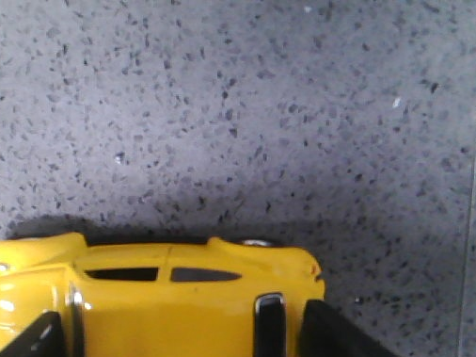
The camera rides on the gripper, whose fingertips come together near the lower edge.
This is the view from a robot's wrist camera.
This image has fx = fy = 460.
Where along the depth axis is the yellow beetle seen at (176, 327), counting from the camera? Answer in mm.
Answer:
roughly 111 mm
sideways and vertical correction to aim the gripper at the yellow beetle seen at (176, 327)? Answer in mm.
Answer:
left 4 mm, up 7 mm
